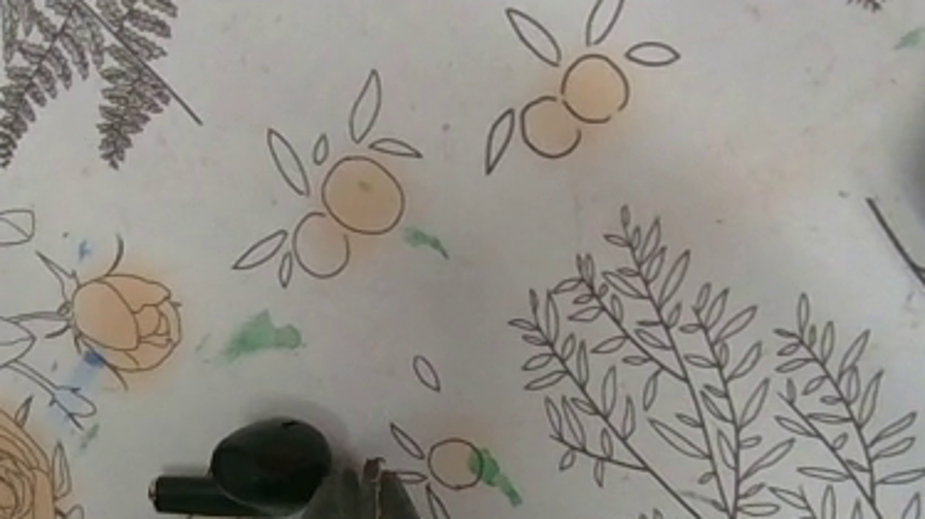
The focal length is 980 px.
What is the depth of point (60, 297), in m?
0.159
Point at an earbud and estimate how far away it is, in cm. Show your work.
Position in the image: (268, 468)
Opposite edges: (241, 428), (241, 515)
Apparent span = 515 - 428 = 87 px
Physical span ~ 1.4 cm
Distance = focal length * physical span / apparent span = 980 * 1.4 / 87 = 15.8 cm
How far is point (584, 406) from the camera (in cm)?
14.4
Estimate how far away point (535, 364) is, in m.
0.145
